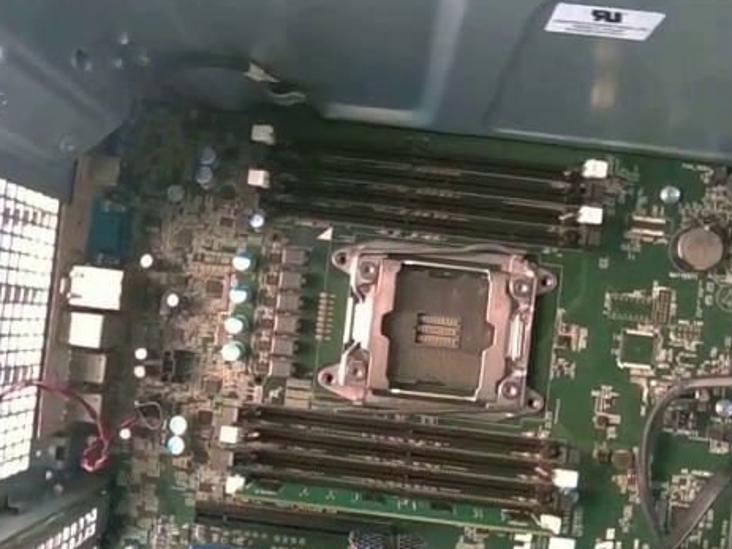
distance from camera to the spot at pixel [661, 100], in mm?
237 mm
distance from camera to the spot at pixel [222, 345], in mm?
292 mm
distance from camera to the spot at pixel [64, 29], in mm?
201 mm
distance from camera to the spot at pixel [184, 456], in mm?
288 mm
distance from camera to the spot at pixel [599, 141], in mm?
287 mm
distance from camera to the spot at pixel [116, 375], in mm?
289 mm
